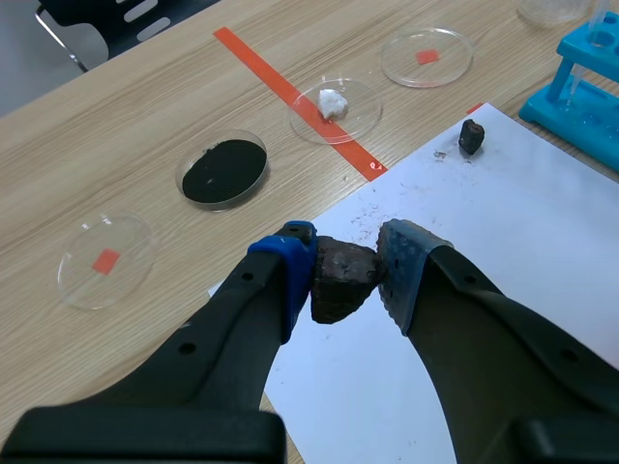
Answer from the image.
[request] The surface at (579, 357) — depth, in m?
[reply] 0.069
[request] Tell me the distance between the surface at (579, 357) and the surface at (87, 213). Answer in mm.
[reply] 399
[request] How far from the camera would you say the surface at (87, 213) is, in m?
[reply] 0.363
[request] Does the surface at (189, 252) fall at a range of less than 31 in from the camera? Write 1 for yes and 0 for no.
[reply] 1
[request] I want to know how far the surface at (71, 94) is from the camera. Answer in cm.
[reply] 47.1
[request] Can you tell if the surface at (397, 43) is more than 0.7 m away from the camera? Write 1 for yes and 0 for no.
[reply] 0
